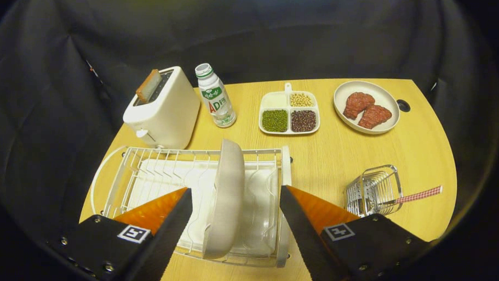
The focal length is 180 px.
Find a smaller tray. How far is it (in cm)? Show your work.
Position in the image: (276, 99)
Edges: (259, 108), (317, 108)
Apparent span = 317 - 259 = 58 px
True span ≈ 16.3 cm
Depth = focal length · true span / apparent span = 180 · 16.3 / 58 = 50.6 cm
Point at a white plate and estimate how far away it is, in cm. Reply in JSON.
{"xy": [351, 86], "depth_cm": 47.7}
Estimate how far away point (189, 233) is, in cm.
28.9
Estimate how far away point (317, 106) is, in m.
0.457
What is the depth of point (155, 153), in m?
0.468
